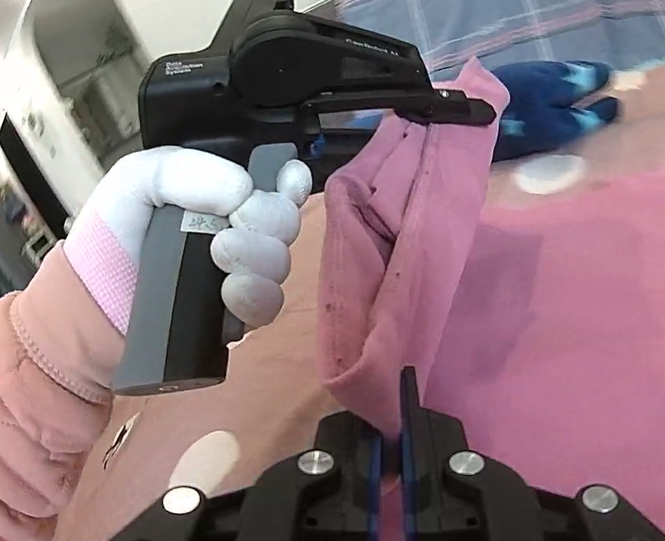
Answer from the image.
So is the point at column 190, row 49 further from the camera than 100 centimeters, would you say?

Yes

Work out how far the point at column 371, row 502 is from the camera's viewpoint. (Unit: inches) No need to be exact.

3 inches, roughly.

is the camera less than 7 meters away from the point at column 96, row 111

Yes

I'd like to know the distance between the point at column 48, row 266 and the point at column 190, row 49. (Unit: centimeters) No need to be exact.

Around 182 centimeters, point to point.

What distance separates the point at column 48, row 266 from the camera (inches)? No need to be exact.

Approximately 6 inches.

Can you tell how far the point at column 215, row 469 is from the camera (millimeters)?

The point at column 215, row 469 sits about 273 millimeters away.

